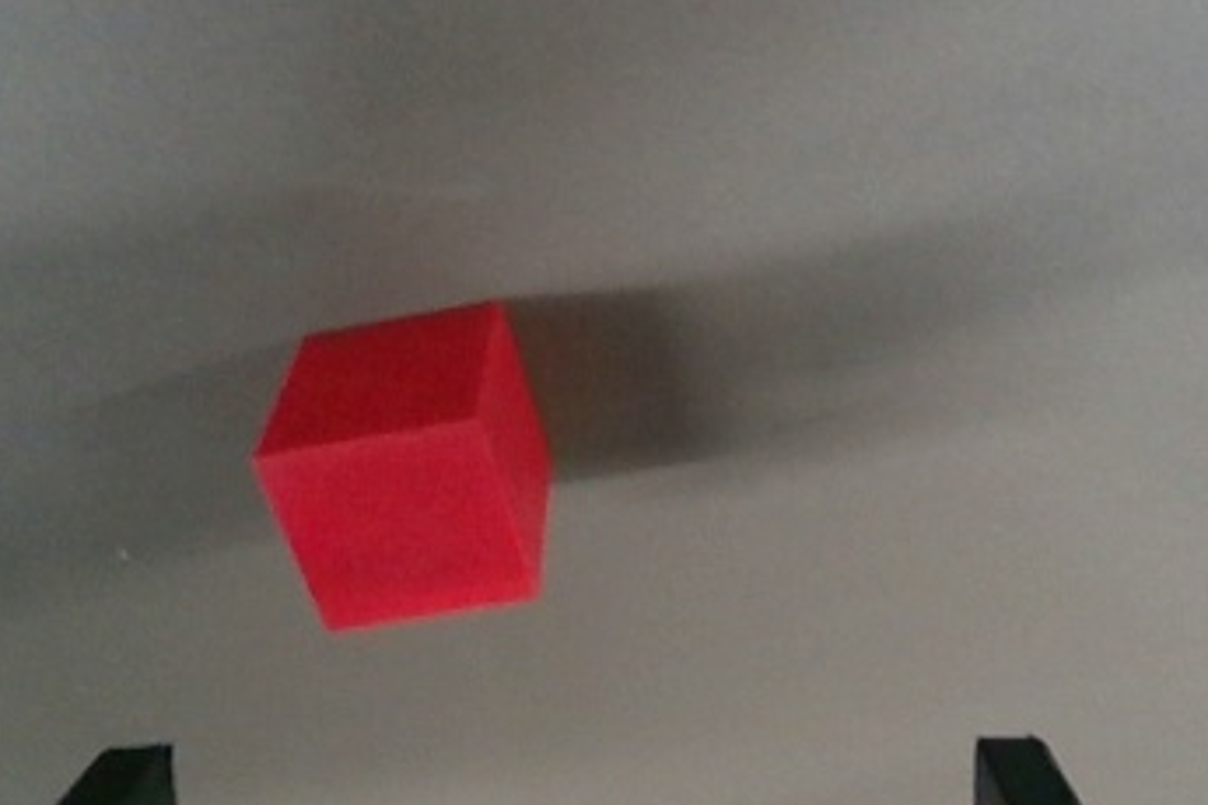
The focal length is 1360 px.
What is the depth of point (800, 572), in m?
0.248
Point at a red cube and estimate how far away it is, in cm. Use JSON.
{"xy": [407, 470], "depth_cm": 19.5}
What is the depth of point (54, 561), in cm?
24.5
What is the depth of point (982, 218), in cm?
21.5
